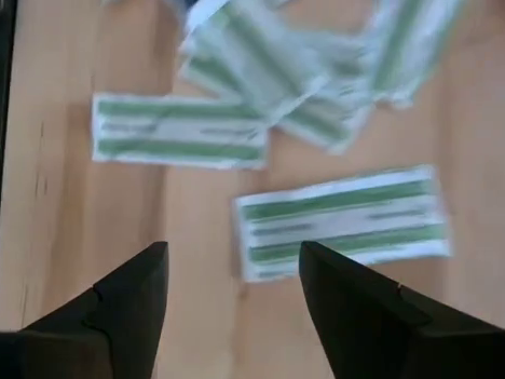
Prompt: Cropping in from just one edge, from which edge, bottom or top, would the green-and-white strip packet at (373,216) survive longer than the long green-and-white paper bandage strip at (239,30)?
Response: Top.

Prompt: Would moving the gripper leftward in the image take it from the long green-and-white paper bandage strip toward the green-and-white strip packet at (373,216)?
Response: No.

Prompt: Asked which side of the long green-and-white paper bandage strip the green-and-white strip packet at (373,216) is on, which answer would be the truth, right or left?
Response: Right.

